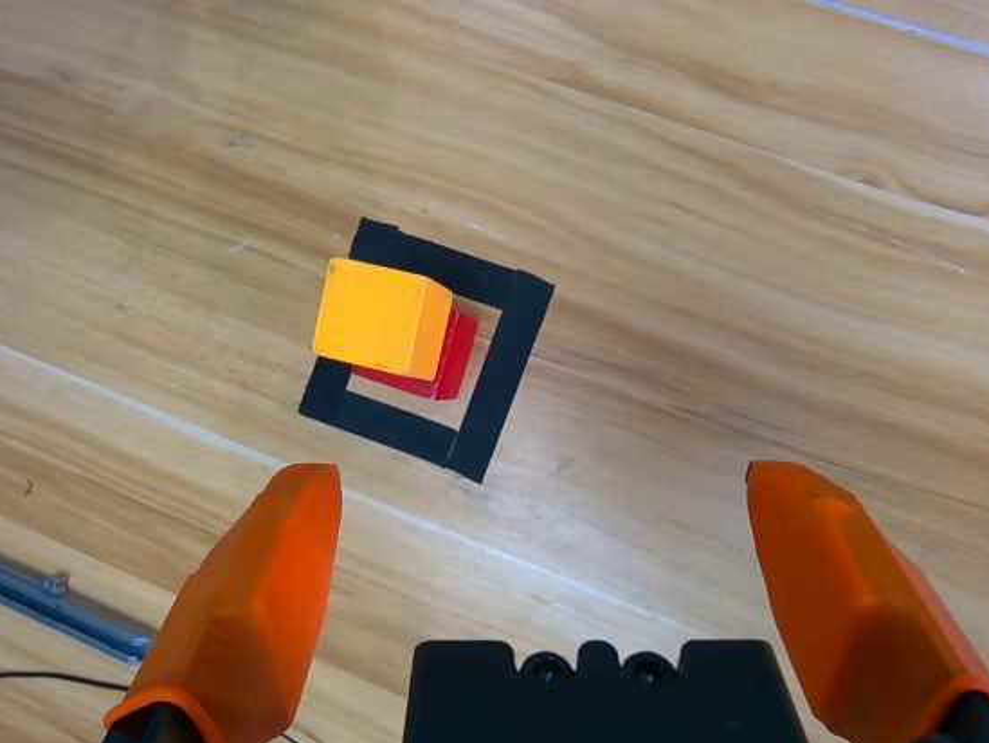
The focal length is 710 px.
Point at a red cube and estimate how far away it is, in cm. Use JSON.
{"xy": [458, 357], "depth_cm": 32.4}
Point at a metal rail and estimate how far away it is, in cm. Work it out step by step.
Pixel: (31, 597)
Edge pixels: (32, 615), (51, 574)
Size in pixels = sqrt((51 - 32)^2 + (615 - 574)^2) = 45 px
Actual size: about 2.3 cm
Depth = focal length * actual size / size in pixels = 710 * 2.3 / 45 = 36.3 cm
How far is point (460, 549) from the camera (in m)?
0.35
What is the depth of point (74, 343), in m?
0.38
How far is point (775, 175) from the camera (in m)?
0.32
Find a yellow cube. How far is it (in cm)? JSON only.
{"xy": [377, 316], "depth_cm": 26.8}
